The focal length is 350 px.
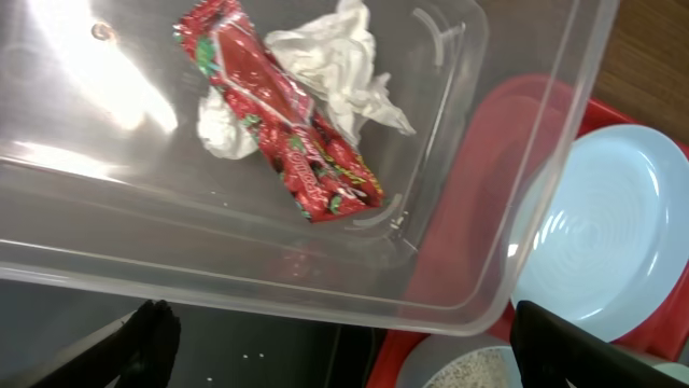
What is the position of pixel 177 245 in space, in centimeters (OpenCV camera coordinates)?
(-10.4, 3.1, 21.6)

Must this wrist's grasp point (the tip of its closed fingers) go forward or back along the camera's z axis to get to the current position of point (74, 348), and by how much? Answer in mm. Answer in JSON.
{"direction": "back", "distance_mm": 29}

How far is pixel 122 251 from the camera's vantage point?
210 millimetres

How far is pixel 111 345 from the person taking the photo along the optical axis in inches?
2.76

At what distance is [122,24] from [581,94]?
0.753 ft

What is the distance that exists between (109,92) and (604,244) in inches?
15.05

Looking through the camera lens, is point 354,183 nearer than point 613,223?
Yes

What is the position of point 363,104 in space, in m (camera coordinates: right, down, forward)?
(0.009, -0.046, 0.176)

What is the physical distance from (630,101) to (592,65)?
0.187 m

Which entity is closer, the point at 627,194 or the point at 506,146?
the point at 506,146

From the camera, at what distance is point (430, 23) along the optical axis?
8.79 inches

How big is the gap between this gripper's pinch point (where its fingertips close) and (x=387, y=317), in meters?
0.065

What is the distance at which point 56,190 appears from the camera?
7.71 inches

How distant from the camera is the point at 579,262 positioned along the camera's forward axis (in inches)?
11.62

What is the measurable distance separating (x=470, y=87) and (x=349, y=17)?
0.369 ft

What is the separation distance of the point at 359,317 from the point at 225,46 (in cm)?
13.5

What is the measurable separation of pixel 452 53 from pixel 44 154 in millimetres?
251

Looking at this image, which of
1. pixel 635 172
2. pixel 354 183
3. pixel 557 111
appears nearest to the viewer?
pixel 557 111

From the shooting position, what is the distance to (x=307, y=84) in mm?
170

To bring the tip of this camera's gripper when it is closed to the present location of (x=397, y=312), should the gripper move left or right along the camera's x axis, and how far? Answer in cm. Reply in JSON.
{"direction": "right", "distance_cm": 2.5}

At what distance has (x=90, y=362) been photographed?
6.5cm

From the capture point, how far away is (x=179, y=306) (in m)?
0.224

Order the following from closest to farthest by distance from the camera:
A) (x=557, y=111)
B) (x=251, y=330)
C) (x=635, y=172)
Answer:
1. (x=557, y=111)
2. (x=251, y=330)
3. (x=635, y=172)

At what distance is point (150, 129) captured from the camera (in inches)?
7.89

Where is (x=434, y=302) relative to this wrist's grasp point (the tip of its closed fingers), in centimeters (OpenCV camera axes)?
(4.4, 1.7, 7.1)

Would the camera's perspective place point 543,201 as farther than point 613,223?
No

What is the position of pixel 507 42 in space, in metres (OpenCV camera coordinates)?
(0.114, -0.107, 0.242)
